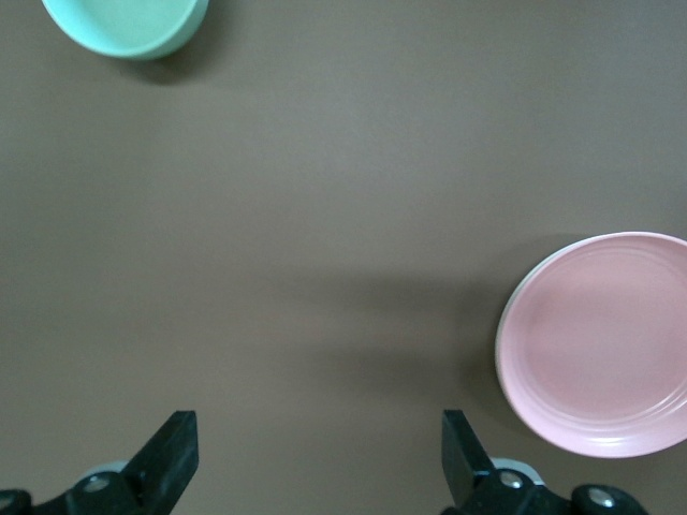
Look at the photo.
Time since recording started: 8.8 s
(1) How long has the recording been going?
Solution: The recording has been going for 8.8 s.
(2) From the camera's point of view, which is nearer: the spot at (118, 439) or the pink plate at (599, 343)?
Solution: pink plate at (599, 343)
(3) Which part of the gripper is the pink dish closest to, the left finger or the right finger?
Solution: The pink dish is next to the right finger of the gripper.
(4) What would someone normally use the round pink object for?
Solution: It is normally used for serving or holding food.
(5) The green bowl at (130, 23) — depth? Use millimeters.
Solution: 356
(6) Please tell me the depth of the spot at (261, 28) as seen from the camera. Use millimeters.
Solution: 360
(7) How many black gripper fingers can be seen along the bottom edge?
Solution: There are two black gripper fingers.
